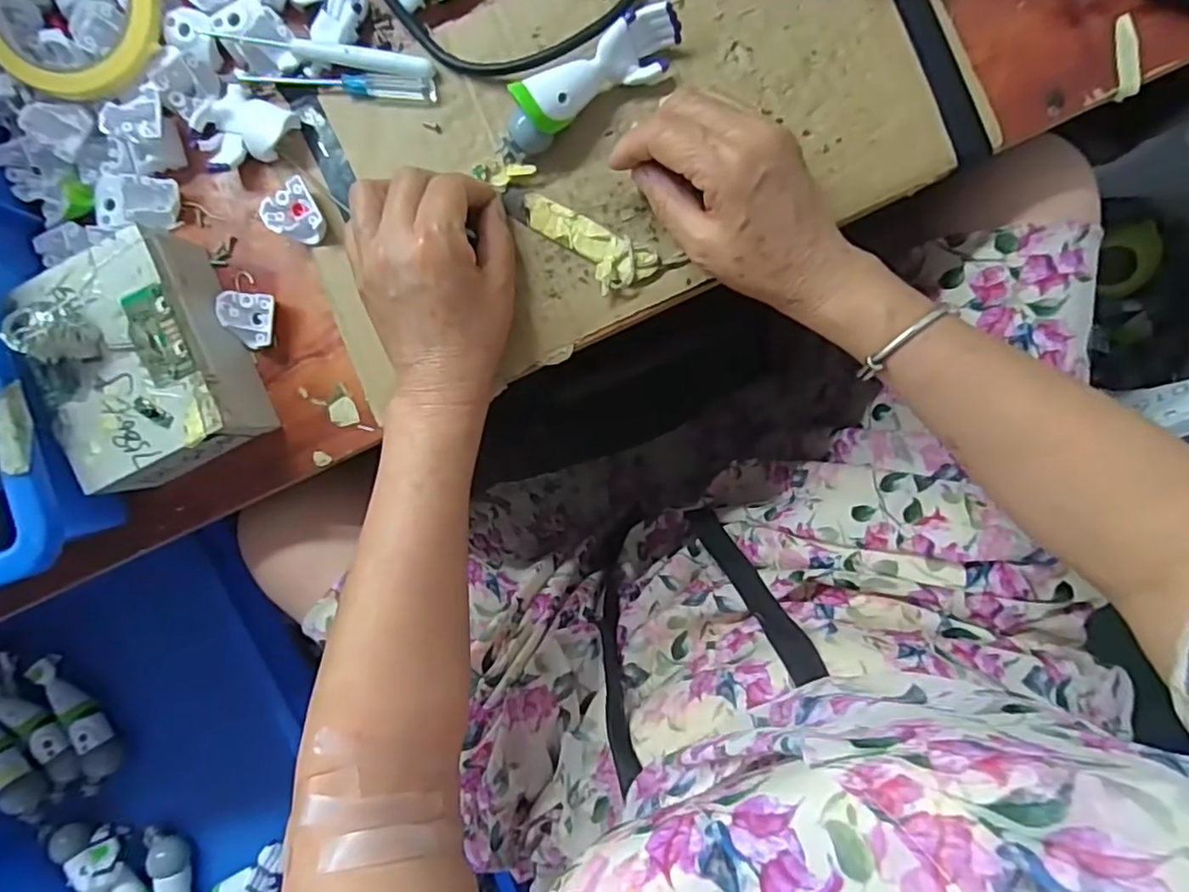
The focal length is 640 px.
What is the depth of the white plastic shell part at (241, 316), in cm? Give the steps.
Edge pixels: (214, 309), (275, 309)
Actual size across the line of sight: about 3.6 cm
Apparent size = 275 - 214 = 61 px
Distance from the camera = focal length * actual size / apparent size = 640 * 3.6 / 61 = 37.8 cm
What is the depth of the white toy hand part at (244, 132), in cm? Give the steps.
Edge pixels: (212, 167), (290, 110)
Actual size across the line of sight: about 5.6 cm
Apparent size = sqrt((290 - 212)^2 + (167 - 110)^2) = 97 px
Distance from the camera = focal length * actual size / apparent size = 640 * 5.6 / 97 = 36.9 cm
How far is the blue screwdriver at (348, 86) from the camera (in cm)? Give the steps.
Edge pixels: (235, 76), (436, 91)
Actual size across the line of sight: about 11.4 cm
Apparent size = sqrt((436 - 235)^2 + (91 - 76)^2) = 202 px
Distance from the camera = focal length * actual size / apparent size = 640 * 11.4 / 202 = 36.1 cm
